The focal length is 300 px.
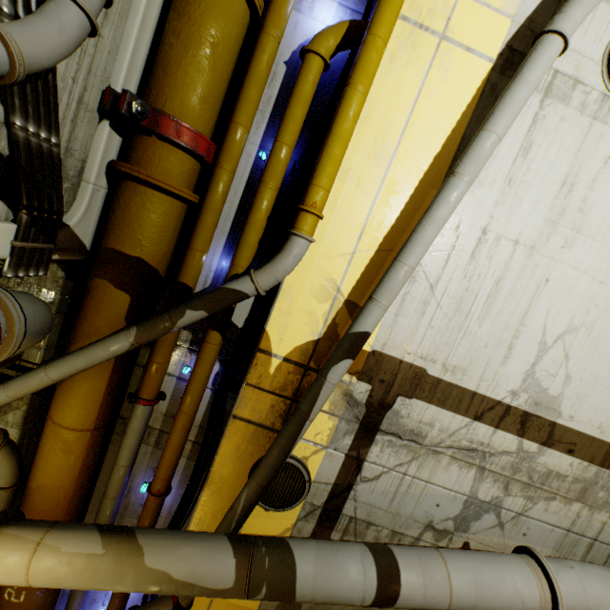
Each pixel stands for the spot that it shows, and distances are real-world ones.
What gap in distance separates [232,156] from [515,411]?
4.79 metres

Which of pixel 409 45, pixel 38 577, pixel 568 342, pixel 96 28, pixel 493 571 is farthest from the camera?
pixel 568 342

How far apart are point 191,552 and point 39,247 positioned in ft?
10.5

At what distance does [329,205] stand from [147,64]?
2.74 meters

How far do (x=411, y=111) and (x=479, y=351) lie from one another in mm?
3001

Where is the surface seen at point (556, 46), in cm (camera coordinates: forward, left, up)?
(286, -236, 243)

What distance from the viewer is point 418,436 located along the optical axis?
403 cm

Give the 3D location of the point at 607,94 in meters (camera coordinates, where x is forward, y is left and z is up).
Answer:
(3.49, -3.47, 2.41)

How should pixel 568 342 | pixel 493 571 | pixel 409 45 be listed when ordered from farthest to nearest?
pixel 568 342 > pixel 409 45 > pixel 493 571

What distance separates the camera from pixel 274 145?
352cm

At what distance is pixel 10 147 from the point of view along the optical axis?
237 cm

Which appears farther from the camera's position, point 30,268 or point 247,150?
point 247,150

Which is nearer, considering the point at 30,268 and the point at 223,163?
the point at 30,268

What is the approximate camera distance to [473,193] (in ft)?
11.8

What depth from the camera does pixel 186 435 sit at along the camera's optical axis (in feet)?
13.2

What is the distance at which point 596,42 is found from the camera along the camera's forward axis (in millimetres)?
3410

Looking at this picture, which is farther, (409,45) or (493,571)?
(409,45)

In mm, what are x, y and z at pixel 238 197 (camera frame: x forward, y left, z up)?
(3957, 859, 1391)

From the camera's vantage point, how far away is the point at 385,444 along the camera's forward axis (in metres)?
4.04

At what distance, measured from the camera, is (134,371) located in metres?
4.24

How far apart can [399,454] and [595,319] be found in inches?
119

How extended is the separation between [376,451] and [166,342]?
10.0 feet

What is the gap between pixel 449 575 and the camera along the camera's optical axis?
3.04 metres
